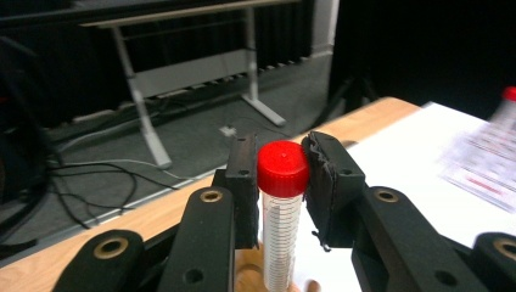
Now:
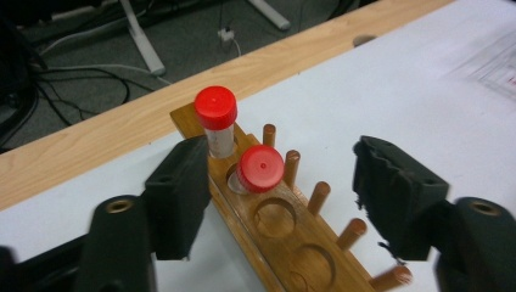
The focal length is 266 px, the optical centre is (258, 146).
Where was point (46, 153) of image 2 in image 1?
[68, 255]
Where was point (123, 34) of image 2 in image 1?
[135, 132]
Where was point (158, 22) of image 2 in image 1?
[168, 121]
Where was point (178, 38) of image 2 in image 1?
[185, 135]
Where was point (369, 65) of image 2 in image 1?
hidden
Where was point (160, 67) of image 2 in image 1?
[167, 161]
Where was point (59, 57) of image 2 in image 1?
[74, 154]
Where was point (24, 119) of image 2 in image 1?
[31, 214]
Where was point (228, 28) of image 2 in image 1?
[229, 126]
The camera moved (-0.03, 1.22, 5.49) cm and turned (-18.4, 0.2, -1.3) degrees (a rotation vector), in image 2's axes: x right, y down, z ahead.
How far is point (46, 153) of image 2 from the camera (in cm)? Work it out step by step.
In image 1: (68, 255)
Lens distortion: small
Without the rotation = (68, 255) rotated by (18.4, -0.2, 1.3) degrees = (79, 160)
Disparity in x = 79 − 46 = 33 px
Pixels from centre = 79 − 258 = -179 px
Depth = (focal length × move right − pixels from centre × move ahead) / disparity = (266 × (-0.03) − (-179) × 5.49) / 33 = (-7.98 − (-982.71)) / 33 = 974.73 / 33 = 29.5 cm
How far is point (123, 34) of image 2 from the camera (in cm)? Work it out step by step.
In image 1: (135, 132)
Lens distortion: small
Without the rotation = (135, 132) rotated by (18.4, -0.2, 1.3) degrees = (126, 38)
Disparity in y = 38 − 34 = 4 px, too small to triangulate
Depth ≈ 151.9 cm
